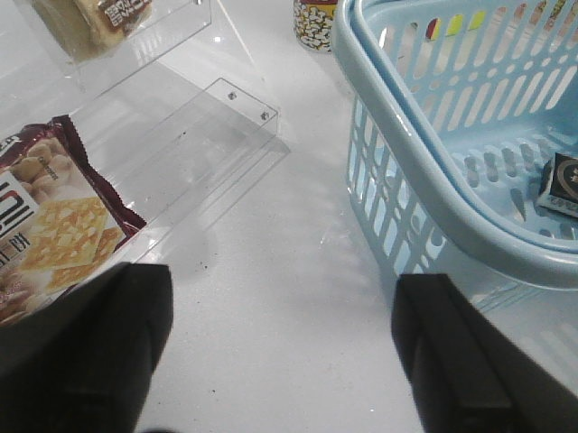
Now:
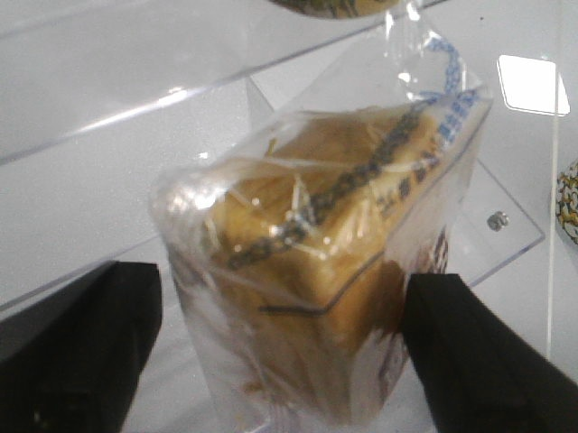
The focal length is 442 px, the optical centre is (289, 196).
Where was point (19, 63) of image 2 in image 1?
out of view
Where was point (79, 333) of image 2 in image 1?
on the gripper
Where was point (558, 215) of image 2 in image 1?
[297, 36]
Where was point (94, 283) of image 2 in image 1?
on the gripper
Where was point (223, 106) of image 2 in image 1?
hidden
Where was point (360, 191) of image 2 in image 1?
out of view
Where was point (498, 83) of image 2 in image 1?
out of view
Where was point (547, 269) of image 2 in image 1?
[296, 64]
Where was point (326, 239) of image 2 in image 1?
out of view
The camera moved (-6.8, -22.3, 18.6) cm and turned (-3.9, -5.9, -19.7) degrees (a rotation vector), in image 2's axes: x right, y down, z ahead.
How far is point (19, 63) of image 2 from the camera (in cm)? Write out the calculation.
In image 1: out of view, so can't triangulate
Estimated depth ≈ 34.7 cm
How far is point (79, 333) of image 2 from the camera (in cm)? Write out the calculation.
In image 1: it moves with the camera, so can't triangulate
Estimated depth ≈ 8.2 cm
